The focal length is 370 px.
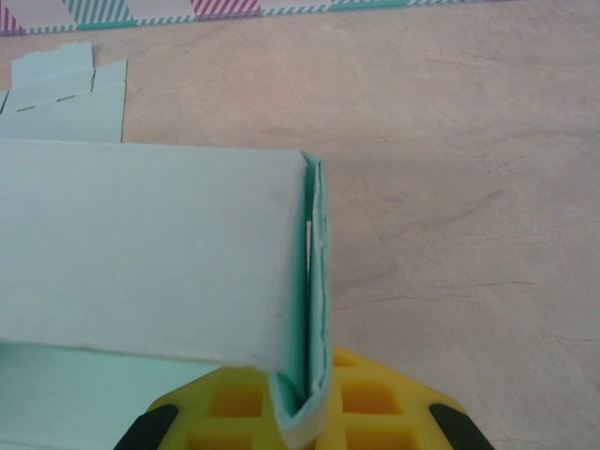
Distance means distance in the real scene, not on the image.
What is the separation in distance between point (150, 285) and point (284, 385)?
0.031 m

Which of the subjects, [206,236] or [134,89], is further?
[134,89]

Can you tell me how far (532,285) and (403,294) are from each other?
3.04 inches

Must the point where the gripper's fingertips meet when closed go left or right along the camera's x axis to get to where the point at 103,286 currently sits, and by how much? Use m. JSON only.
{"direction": "left", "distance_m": 0.038}

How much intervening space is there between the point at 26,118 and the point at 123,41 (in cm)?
14.4

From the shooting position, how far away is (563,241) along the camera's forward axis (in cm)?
23.3

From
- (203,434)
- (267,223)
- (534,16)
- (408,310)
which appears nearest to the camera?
(203,434)

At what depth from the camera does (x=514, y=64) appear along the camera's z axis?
325 mm

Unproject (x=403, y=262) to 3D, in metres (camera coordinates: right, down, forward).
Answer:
(0.071, 0.024, 0.241)

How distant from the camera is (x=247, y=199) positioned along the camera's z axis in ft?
0.280

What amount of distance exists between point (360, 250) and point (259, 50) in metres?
0.261

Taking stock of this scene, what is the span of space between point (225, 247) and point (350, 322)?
0.166m

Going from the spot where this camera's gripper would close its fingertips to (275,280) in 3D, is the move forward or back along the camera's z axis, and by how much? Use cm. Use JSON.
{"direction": "back", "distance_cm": 2.1}

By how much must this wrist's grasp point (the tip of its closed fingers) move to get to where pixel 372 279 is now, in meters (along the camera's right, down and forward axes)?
(0.048, 0.000, 0.146)

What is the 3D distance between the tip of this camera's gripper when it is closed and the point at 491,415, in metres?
0.153

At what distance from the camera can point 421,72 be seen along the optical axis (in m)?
0.336

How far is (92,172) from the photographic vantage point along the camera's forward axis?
0.294 feet

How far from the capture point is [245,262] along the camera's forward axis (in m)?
0.074

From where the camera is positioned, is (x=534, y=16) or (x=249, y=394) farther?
(x=534, y=16)

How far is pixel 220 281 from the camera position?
0.071 m

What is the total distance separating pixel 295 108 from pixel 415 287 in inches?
7.61

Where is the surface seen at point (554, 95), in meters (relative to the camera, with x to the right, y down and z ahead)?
(0.212, -0.107, 0.299)

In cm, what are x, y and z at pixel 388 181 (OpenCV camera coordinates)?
(7.0, -3.4, 27.7)

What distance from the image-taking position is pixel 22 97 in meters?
0.405

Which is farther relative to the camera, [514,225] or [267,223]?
[514,225]

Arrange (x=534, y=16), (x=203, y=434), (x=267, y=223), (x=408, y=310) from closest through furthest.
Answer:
(x=203, y=434), (x=267, y=223), (x=408, y=310), (x=534, y=16)

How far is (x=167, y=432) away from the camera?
0.056 m
